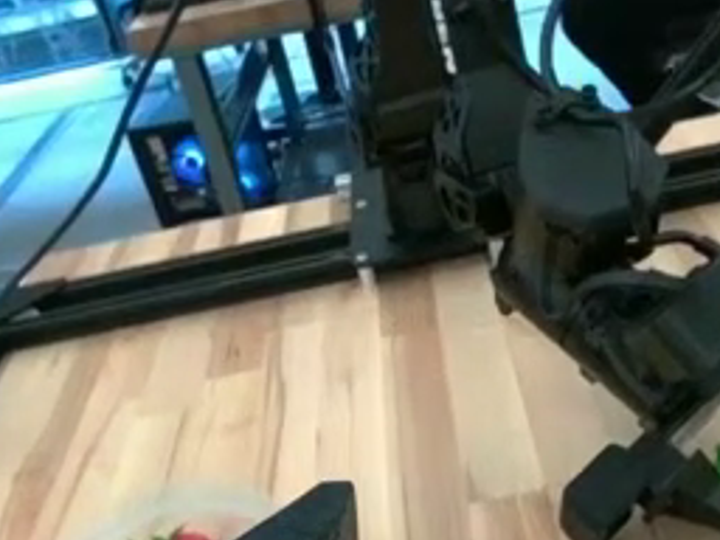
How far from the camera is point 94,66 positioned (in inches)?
172.45

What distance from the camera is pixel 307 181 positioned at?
2939 mm

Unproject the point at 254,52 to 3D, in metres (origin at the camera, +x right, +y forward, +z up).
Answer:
(-0.340, 3.181, 0.719)

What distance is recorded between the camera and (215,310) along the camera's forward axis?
0.77 metres

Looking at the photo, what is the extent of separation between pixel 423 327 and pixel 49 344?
323 mm

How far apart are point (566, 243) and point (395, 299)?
321mm

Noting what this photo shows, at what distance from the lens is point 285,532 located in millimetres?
88

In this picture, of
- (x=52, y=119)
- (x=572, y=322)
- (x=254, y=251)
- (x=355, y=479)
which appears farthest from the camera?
(x=52, y=119)

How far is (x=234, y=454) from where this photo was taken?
22.90 inches

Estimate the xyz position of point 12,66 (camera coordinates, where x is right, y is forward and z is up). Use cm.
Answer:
(-153.1, 434.5, 89.5)

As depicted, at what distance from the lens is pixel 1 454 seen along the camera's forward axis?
2.118ft

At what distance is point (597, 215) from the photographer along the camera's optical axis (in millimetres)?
385

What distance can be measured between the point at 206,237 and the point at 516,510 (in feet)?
1.66

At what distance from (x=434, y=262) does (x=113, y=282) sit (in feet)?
0.93

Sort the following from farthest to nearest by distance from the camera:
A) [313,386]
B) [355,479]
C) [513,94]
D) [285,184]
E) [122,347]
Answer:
[285,184], [122,347], [313,386], [355,479], [513,94]

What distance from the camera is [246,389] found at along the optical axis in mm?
648

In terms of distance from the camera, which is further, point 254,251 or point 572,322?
point 254,251

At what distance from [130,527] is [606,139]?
32.2 cm

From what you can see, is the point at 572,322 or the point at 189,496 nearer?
the point at 572,322

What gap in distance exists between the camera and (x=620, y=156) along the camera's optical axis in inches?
15.62

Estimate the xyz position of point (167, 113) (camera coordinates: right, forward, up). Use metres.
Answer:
(-0.549, 2.774, 0.445)

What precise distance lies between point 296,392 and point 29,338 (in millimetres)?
279
